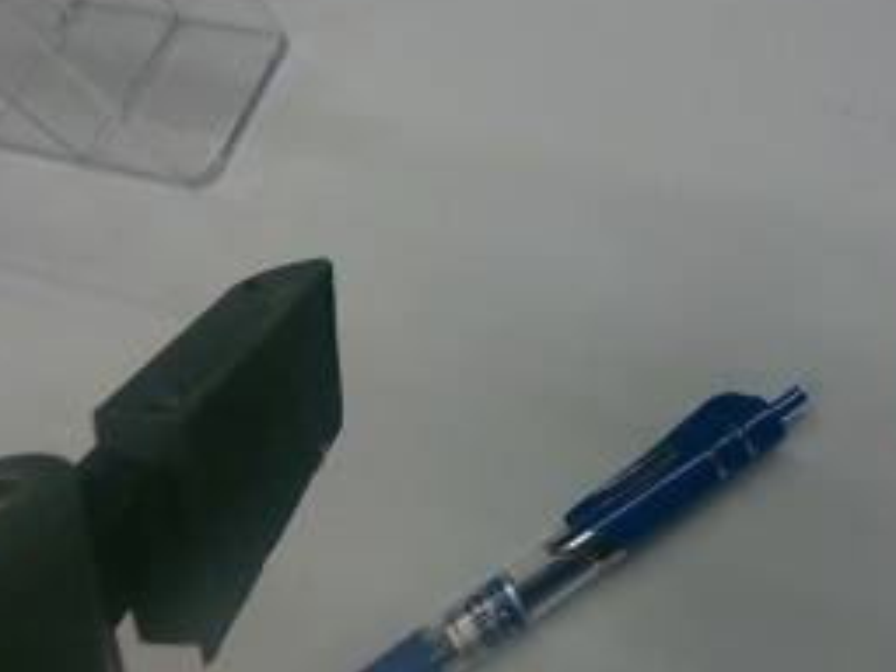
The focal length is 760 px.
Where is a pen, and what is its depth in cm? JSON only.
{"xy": [638, 519], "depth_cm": 15.6}
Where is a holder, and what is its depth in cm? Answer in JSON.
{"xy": [43, 8], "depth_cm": 15.7}
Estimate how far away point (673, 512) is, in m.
0.157
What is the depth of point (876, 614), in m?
0.151
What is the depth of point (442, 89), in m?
0.224
